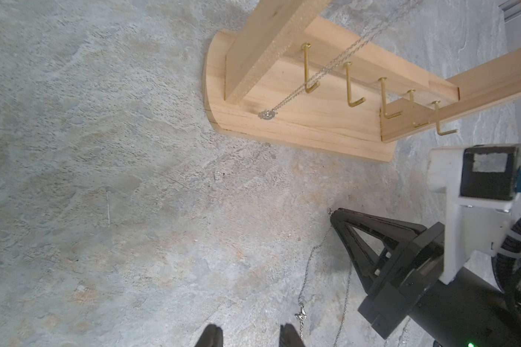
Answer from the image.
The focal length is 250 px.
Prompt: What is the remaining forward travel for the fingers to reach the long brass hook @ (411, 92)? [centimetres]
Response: 16.4 centimetres.

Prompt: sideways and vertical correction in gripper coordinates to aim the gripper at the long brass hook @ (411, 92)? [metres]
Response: Right by 0.138 metres, then up by 0.062 metres.

